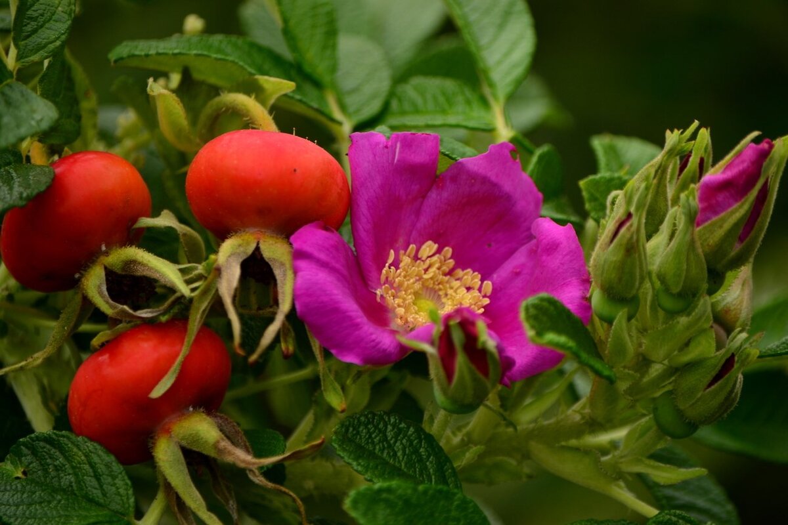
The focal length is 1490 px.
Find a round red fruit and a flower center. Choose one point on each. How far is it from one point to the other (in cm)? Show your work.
Round red fruit: at (264, 184), depth ≈ 22.9 cm
Flower center: at (429, 285), depth ≈ 25.7 cm
Offset across the image ≈ 3.0 cm
Depth offset = 25.7 - 22.9 = 2.8 cm
Total distance = sqrt(offset across the image^2 + depth offset^2) = sqrt(3.0^2 + 2.8^2) = 4.1 cm
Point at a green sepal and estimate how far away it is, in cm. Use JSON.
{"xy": [233, 275], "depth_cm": 22.5}
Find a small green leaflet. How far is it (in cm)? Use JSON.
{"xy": [219, 63], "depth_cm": 27.8}
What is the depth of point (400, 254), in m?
0.257
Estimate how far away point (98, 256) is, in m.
0.233
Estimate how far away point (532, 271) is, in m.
0.247
